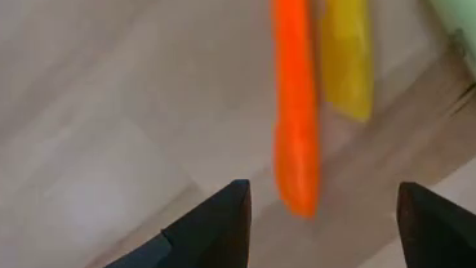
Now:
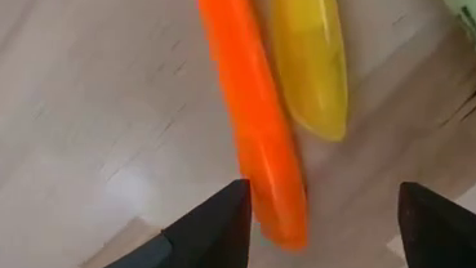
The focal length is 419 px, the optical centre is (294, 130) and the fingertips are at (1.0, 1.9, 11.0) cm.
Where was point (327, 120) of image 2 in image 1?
[355, 107]
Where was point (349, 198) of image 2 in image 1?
[364, 175]
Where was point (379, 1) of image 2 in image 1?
[398, 21]
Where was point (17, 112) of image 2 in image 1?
[110, 96]
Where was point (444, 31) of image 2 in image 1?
[443, 45]
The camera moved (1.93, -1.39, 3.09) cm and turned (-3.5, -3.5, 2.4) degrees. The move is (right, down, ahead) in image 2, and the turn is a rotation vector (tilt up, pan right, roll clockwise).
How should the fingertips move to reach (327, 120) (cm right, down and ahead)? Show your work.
In image 1: (355, 107)
Lens distortion: small
Without the rotation = (355, 107) rotated by (3.5, 3.5, -2.4) degrees = (380, 78)
Shift in x = 380 - 327 = 53 px
Pixels from centre = 380 - 294 = 86 px
Depth = (focal length * move right - pixels from centre * move ahead) / shift = (419 * 1.93 - 86 * 3.09) / 53 = (808.67 - 265.74) / 53 = 542.93 / 53 = 10.2 cm
Right of the camera = (x - centre x) * depth / focal length = (327 - 294) * 10.2 / 419 = 0.8 cm
Down from the camera = (y - centre y) * depth / focal length = (120 - 130) * 10.2 / 419 = -0.2 cm
Offset = (right, down, depth) - fingertips = (0.8, -0.2, 10.2) - (1.0, 1.9, 11.0) = (-0.2, -2.1, -0.8) cm
Would closing now pinch that exact spot? no
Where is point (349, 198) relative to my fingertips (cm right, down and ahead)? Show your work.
In image 1: (364, 175)
Lens distortion: small
Without the rotation = (364, 175) rotated by (3.5, 3.5, -2.4) degrees = (392, 146)
Shift in y = 146 - 198 = -52 px
Pixels from centre = 146 - 130 = 16 px
Depth = (focal length * move down - pixels from centre * move ahead) / shift = (419 * (-1.39) - 16 * 3.09) / (-52) = (-582.41 - 49.44) / (-52) = -631.85 / (-52) = 12.2 cm
Right of the camera = (x - centre x) * depth / focal length = (349 - 294) * 12.2 / 419 = 1.6 cm
Down from the camera = (y - centre y) * depth / focal length = (198 - 130) * 12.2 / 419 = 2.0 cm
Offset = (right, down, depth) - fingertips = (1.6, 2.0, 12.2) - (1.0, 1.9, 11.0) = (0.6, 0.1, 1.2) cm
Would closing now pinch that exact spot? maybe
